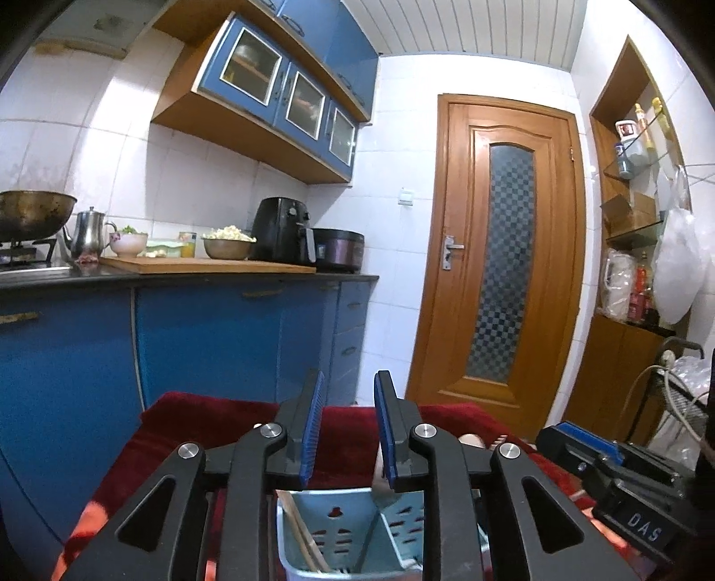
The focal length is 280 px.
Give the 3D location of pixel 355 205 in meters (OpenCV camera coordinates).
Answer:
(0.021, -0.579, 1.522)

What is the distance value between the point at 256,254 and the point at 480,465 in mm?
1125

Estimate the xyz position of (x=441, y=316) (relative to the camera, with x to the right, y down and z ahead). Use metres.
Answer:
(0.471, 0.055, 1.389)

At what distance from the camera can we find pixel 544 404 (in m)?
1.170

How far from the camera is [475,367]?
1.346 meters

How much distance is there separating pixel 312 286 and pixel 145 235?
0.589m

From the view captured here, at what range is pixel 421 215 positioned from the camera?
138.4 centimetres

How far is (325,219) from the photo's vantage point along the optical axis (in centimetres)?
160.3

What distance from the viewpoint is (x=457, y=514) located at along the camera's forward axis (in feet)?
0.150

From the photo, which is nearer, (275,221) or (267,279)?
(267,279)

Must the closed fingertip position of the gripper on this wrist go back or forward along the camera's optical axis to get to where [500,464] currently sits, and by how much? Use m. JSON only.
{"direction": "back", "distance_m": 0.071}

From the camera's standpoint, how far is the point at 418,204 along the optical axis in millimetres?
1385

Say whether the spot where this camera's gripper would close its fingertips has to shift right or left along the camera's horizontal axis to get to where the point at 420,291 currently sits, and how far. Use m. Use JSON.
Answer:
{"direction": "right", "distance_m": 0.364}

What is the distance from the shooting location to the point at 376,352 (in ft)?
5.099

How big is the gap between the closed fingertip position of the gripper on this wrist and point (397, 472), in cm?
6.7

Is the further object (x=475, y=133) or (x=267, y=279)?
(x=475, y=133)

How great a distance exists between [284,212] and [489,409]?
4.644 ft

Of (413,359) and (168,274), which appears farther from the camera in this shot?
(413,359)

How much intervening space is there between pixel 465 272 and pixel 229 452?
141.3 centimetres

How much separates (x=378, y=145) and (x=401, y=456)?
1.685m

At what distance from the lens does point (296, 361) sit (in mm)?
960

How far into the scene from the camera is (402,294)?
1468mm

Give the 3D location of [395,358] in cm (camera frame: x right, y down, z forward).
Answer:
(24.5, 29.3, 151.3)

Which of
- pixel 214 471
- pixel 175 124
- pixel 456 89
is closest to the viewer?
pixel 214 471

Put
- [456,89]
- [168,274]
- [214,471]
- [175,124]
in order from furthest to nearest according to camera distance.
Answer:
[456,89] → [175,124] → [168,274] → [214,471]

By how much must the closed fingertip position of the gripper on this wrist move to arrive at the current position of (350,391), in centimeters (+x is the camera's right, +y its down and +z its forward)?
(-0.4, 45.3, 139.6)

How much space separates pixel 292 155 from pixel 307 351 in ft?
2.878
